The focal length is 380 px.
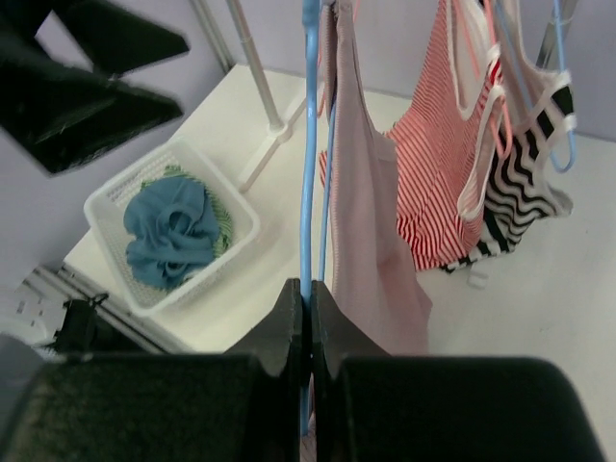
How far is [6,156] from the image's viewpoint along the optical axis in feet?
2.386

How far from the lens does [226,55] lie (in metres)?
1.078

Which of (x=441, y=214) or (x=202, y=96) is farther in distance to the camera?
(x=202, y=96)

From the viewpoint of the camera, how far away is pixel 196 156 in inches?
30.84

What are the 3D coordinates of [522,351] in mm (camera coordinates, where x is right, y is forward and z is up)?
(316, 562, -175)

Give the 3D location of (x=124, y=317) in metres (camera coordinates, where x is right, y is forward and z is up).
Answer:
(-0.371, 0.741, -0.162)

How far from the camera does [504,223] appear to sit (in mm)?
625

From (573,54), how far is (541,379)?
0.786 m

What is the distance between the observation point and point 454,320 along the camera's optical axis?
1.983 ft

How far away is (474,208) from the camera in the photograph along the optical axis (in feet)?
1.504

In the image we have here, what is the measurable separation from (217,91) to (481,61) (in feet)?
2.652

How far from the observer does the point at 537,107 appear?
38.8 cm

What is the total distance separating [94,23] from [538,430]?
341 mm

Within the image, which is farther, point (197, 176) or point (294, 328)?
point (197, 176)

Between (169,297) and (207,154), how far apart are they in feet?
1.413

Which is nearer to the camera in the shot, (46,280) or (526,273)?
(526,273)

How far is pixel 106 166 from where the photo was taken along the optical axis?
91.2 centimetres

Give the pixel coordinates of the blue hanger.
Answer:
(308, 144)
